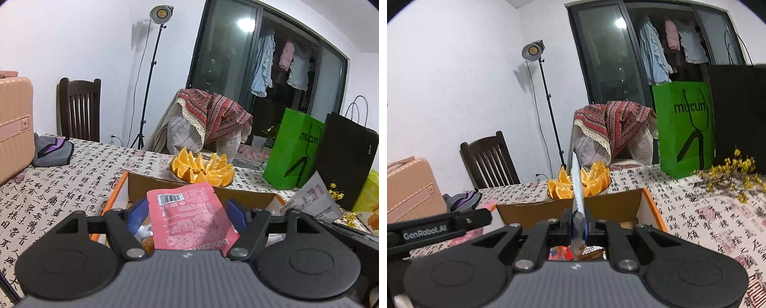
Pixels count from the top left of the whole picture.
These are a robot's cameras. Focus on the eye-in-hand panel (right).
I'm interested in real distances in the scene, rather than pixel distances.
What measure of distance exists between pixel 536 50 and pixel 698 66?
8.633 feet

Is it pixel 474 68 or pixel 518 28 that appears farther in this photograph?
pixel 518 28

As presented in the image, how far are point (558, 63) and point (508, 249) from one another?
1921 millimetres

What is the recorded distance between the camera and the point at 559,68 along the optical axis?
1.602m

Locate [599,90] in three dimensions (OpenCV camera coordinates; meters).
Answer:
(0.243, -0.894, 1.806)

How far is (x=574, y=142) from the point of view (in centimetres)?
119.6

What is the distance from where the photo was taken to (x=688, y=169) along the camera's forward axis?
1.451 ft

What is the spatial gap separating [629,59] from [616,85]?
1.198ft

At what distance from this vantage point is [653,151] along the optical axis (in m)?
1.256

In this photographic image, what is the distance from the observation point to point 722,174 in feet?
1.057

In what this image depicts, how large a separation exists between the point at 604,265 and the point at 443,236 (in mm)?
117

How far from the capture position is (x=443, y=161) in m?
0.674

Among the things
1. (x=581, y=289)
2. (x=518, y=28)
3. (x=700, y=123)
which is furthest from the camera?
(x=518, y=28)

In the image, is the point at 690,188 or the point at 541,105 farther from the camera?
the point at 541,105

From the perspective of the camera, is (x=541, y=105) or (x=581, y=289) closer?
(x=581, y=289)

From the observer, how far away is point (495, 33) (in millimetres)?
1079

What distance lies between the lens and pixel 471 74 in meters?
0.871

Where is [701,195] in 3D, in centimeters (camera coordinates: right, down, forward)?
(29.8, 5.7, 34.5)

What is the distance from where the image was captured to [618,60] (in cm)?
165.8

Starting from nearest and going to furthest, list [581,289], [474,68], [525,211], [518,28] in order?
[581,289]
[525,211]
[474,68]
[518,28]

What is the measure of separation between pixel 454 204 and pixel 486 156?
0.484 meters

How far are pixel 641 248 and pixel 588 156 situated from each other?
3.330 feet

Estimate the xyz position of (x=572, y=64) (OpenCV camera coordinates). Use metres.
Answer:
(-0.050, -1.128, 1.624)
